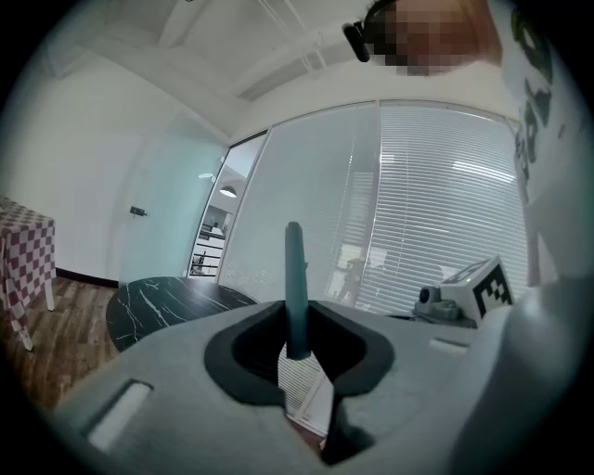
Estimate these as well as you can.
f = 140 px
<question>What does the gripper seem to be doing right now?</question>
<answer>It seems to be holding a slim, blue-grey stick-like object upright between its jaws.</answer>
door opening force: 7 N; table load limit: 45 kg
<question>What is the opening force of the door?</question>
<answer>The door's opening force is 7 N.</answer>
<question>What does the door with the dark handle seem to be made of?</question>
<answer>It seems to be made of frosted glass.</answer>
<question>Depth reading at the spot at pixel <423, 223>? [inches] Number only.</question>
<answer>21.4</answer>
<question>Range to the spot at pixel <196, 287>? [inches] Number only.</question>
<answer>30.2</answer>
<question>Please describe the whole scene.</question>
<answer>This is a wide, fisheye view of an indoor room with white walls, a wood-look floor and a partition covered by blinds. A gripper is in the foreground, with a dark table behind it and a checkered cloth at the left. Part of a person with a blurred face is at the upper right.</answer>
